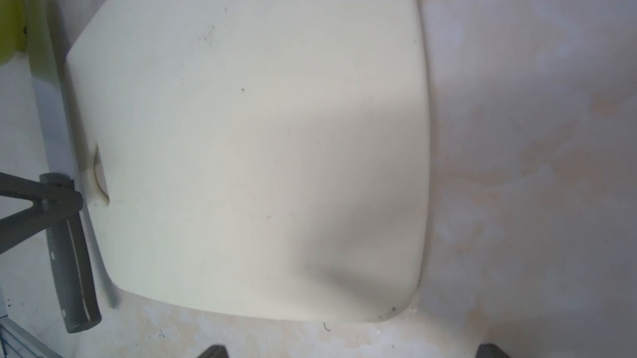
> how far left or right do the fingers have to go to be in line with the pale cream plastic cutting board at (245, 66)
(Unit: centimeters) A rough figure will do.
Relative to the jaws, the side-to-side position of the pale cream plastic cutting board at (245, 66) is 5 centimeters to the left.
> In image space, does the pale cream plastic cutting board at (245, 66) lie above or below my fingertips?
The pale cream plastic cutting board at (245, 66) appears above the fingertips in the picture.
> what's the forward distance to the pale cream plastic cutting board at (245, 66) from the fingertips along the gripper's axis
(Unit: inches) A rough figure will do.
Only counting the approach direction, the pale cream plastic cutting board at (245, 66) is forward of the fingertip plane by 3 inches.
